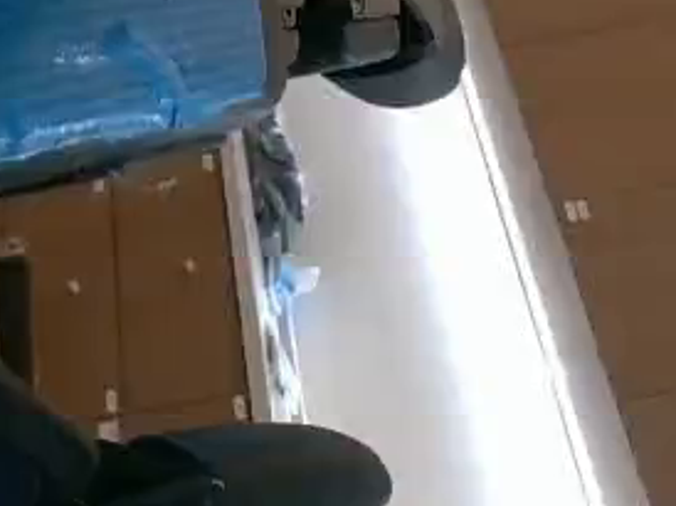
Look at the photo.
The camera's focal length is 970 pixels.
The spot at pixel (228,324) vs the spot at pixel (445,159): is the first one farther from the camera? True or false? False
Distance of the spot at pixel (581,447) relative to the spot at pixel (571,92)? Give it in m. About 0.81m
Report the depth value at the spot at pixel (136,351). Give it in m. About 2.02m
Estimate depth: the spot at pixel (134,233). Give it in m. About 2.21m
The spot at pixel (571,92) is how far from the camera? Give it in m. About 2.23m
